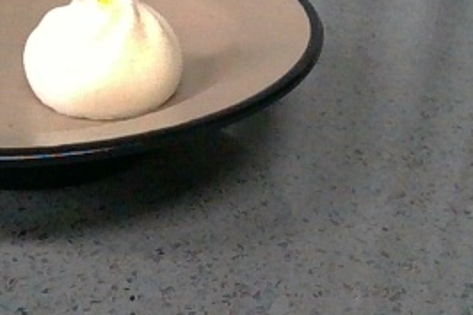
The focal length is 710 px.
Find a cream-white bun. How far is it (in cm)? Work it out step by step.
Pixel: (100, 54)
Edges: (28, 76), (176, 39)
Span in the image = √((176 - 28)² + (76 - 39)²) = 153 px
True span ≈ 5.6 cm
Depth = focal length · true span / span in the image = 710 · 5.6 / 153 = 26.0 cm
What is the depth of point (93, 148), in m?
0.193
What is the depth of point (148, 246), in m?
0.234
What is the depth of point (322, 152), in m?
0.290
